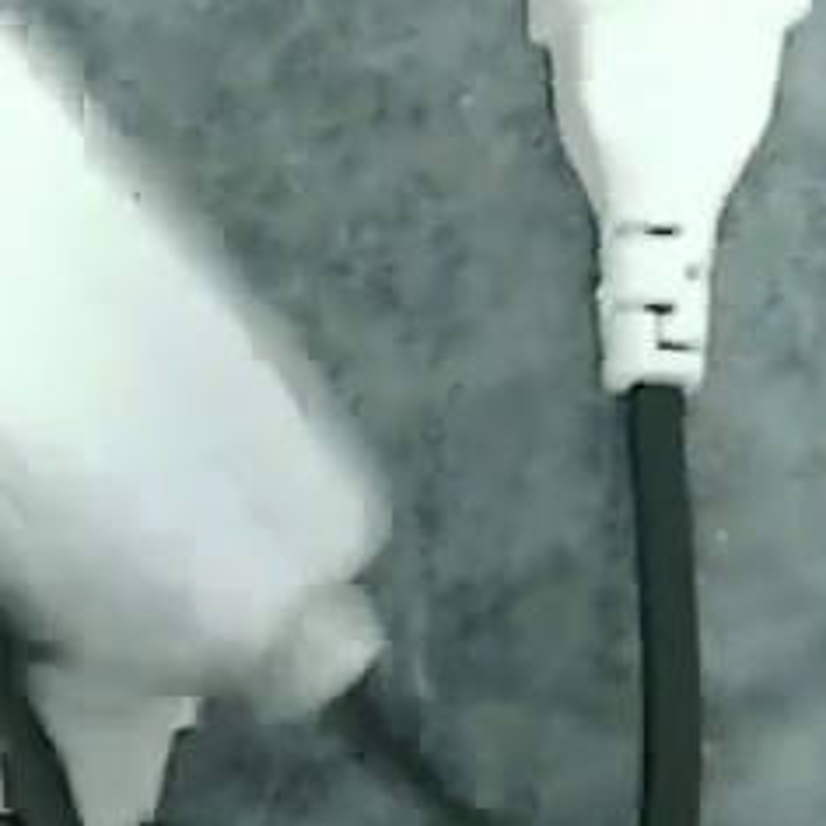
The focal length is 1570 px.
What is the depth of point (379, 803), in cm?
15.2
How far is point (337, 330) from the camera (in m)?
0.154
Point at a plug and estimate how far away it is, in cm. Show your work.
Location: (666, 43)
Edges: (555, 70), (763, 131)
Apparent span = √((763 − 555)² + (131 − 70)²) = 217 px
Real span ≈ 2.0 cm
Depth = focal length × real span / apparent span = 1570 × 2.0 / 217 = 14.5 cm
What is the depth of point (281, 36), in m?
0.155
